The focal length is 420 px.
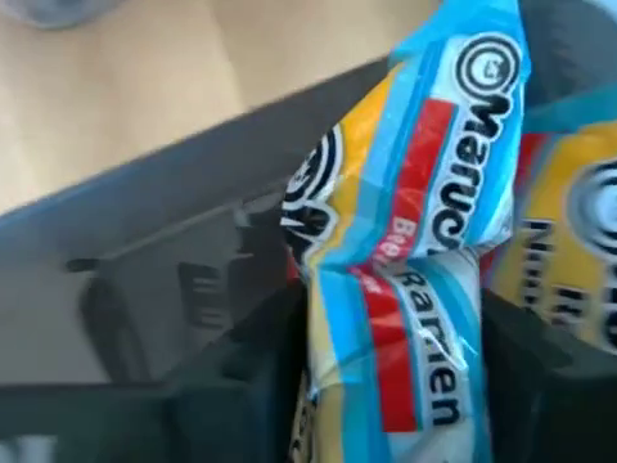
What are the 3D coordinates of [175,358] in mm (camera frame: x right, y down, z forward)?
(-51, 49, 164)

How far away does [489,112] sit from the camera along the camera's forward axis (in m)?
0.076

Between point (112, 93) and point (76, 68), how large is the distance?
0.017 m

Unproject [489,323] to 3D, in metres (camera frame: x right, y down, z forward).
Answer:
(0.034, 0.017, 0.078)

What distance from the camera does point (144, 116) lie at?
0.168m

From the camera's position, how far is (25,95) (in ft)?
0.540

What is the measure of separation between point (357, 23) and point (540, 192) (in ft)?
0.376

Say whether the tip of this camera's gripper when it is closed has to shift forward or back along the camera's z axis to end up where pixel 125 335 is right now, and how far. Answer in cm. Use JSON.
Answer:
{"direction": "forward", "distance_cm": 5.4}

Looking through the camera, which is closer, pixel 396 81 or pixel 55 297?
pixel 396 81

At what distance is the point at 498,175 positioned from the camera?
0.256ft

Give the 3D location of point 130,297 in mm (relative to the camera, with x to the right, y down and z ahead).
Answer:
(-68, 25, 164)

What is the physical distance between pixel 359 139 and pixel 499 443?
0.200 ft

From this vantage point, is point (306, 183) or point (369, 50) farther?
point (369, 50)

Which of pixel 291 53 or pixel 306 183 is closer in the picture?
pixel 306 183

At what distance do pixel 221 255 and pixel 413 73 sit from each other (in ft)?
0.363

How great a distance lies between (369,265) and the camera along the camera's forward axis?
79 mm

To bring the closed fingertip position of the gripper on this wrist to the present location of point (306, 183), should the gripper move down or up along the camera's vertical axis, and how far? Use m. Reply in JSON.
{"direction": "up", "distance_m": 0.028}

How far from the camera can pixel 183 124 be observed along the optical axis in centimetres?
16.9

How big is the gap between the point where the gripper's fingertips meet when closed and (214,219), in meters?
0.083

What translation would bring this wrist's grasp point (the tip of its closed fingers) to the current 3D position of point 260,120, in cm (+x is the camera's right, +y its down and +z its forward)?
(-3.4, -6.4, 6.2)

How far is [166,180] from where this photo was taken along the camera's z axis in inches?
6.58

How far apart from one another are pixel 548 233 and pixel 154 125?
14.4 cm

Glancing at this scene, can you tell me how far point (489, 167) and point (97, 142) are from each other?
0.485ft

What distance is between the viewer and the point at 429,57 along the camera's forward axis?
0.253ft

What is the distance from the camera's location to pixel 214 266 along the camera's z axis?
16.6 centimetres
